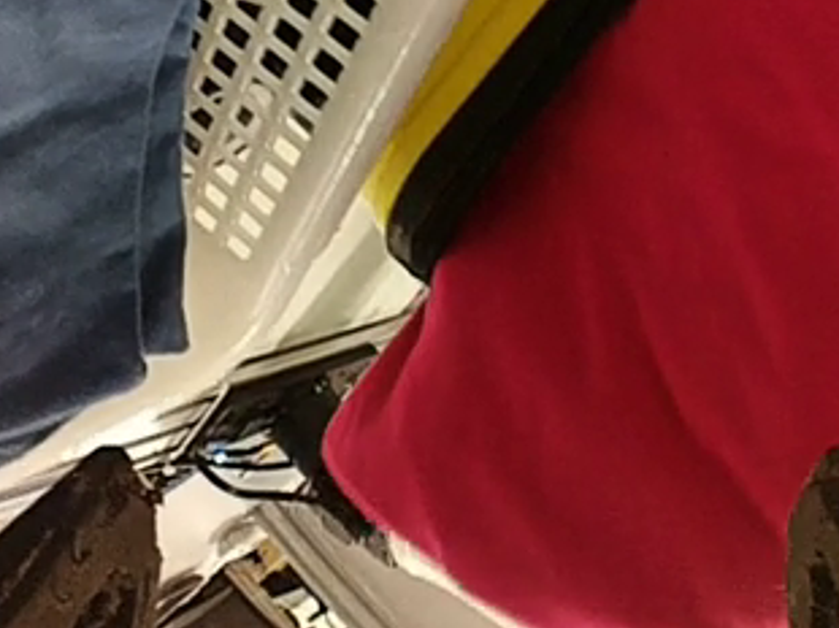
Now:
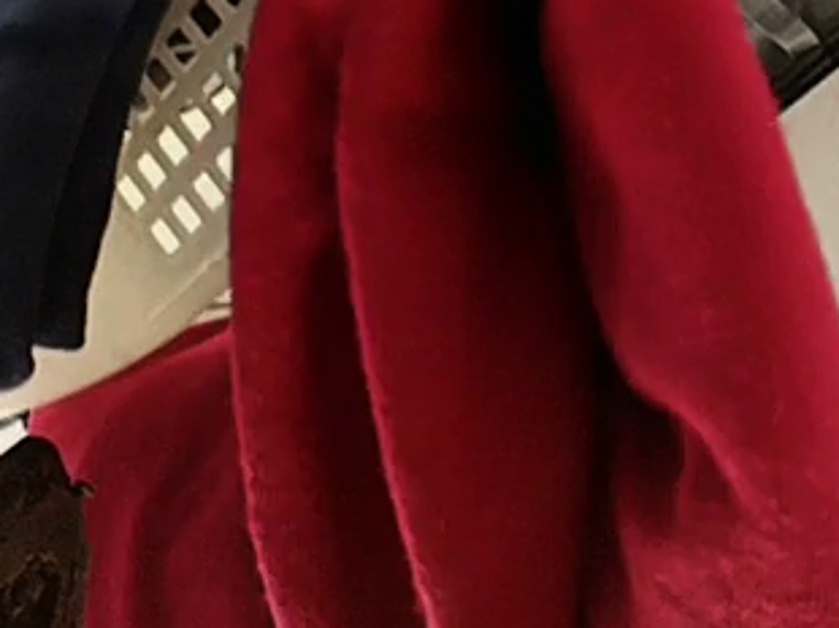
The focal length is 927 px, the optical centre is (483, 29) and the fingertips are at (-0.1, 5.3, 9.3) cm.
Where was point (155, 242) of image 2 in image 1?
[232, 253]
